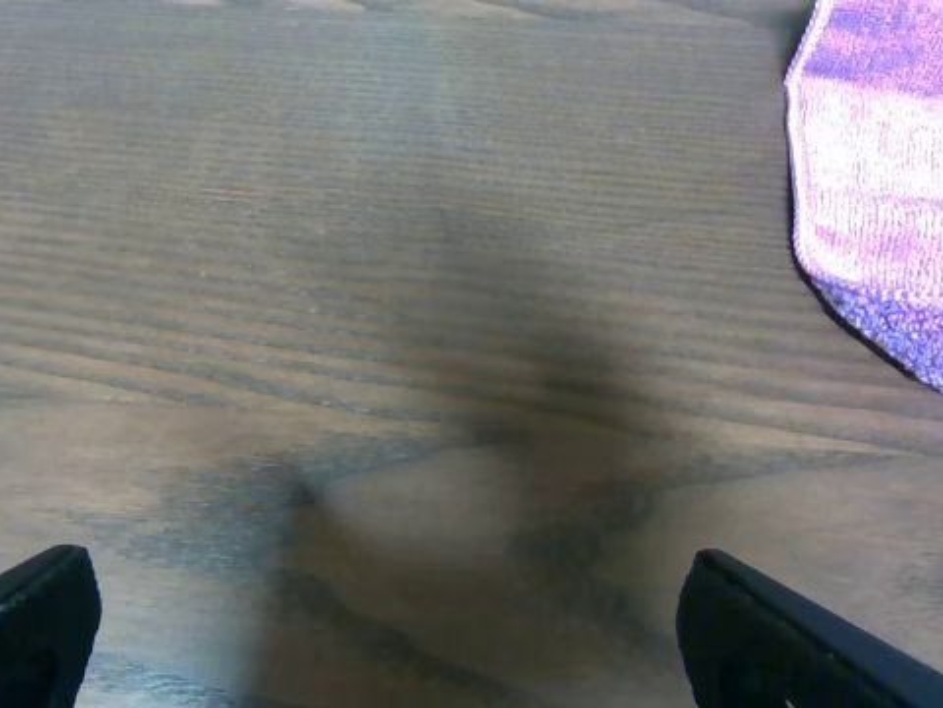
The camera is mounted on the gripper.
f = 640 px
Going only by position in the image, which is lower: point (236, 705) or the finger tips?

point (236, 705)

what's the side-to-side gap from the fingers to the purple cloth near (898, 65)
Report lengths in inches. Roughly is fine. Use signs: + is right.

8

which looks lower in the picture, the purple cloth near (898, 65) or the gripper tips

the gripper tips

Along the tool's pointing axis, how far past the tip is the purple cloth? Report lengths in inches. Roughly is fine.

8

